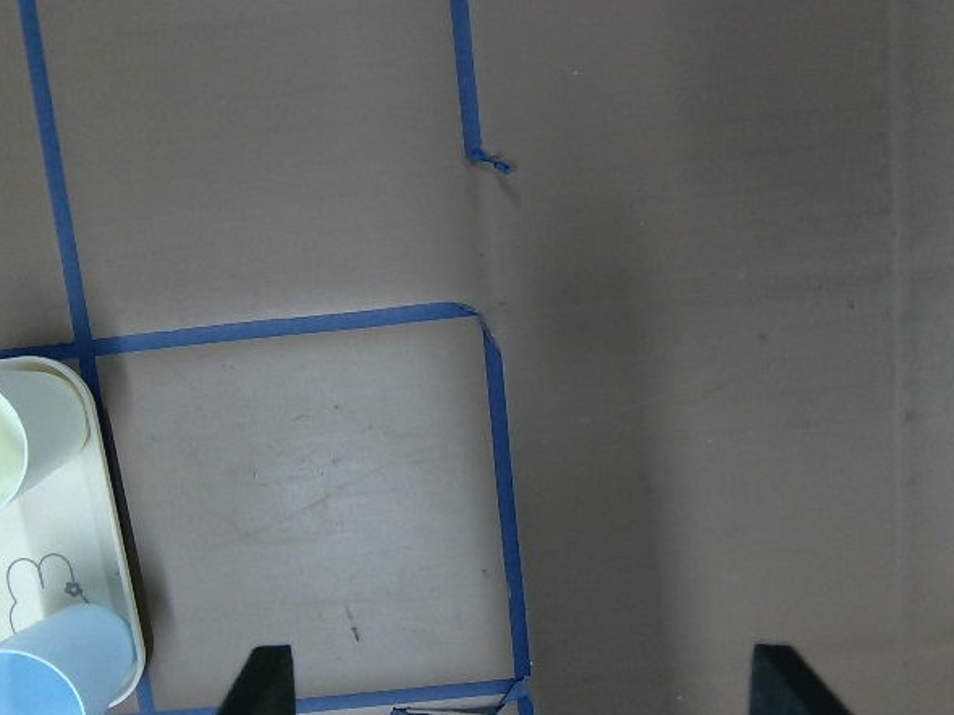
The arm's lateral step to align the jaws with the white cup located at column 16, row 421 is 24.0 centimeters to the left.
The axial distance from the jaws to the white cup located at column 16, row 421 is 21.4 centimeters.
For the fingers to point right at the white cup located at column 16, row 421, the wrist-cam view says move up.
